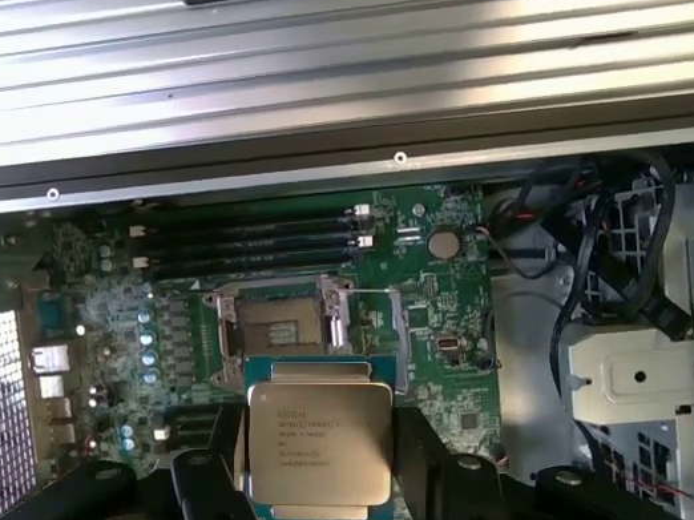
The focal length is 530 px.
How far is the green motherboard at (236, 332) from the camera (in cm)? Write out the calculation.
Actual size: about 27.7 cm
Edge pixels: (82, 342), (486, 318)
Apparent size = sqrt((486 - 82)^2 + (342 - 318)^2) = 405 px
Depth = focal length * actual size / apparent size = 530 * 27.7 / 405 = 36.2 cm
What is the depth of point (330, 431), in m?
0.14
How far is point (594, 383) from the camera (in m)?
0.27
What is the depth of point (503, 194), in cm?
36.6
